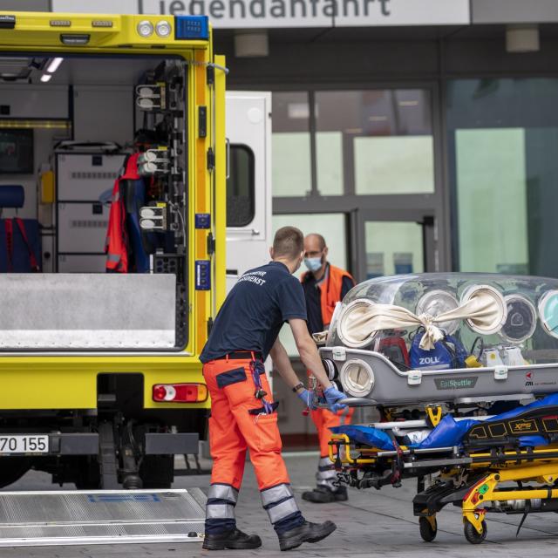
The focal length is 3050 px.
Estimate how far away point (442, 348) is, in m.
15.258
